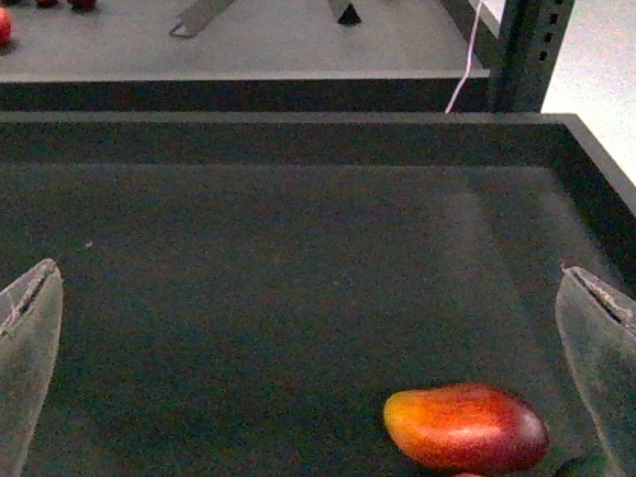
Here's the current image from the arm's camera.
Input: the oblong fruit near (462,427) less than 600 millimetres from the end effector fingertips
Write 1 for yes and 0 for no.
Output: 1
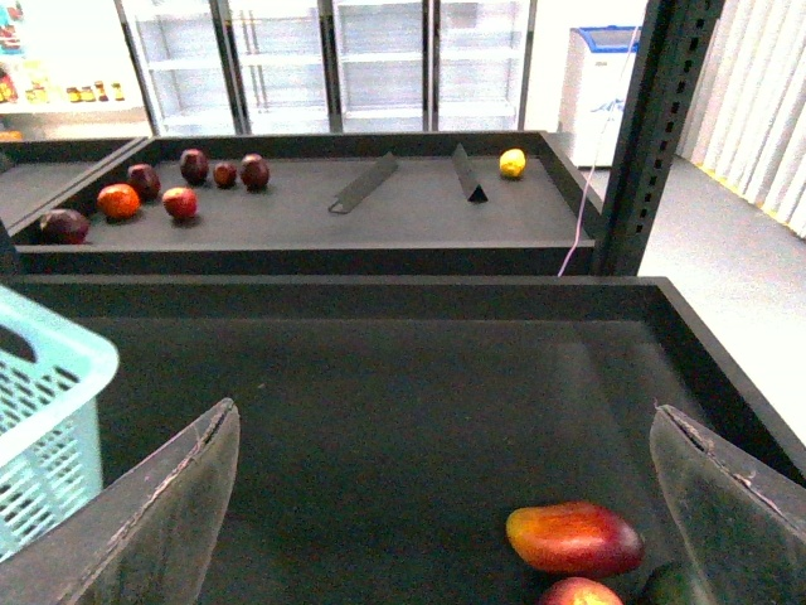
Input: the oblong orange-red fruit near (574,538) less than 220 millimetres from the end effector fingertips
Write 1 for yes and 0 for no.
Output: 0
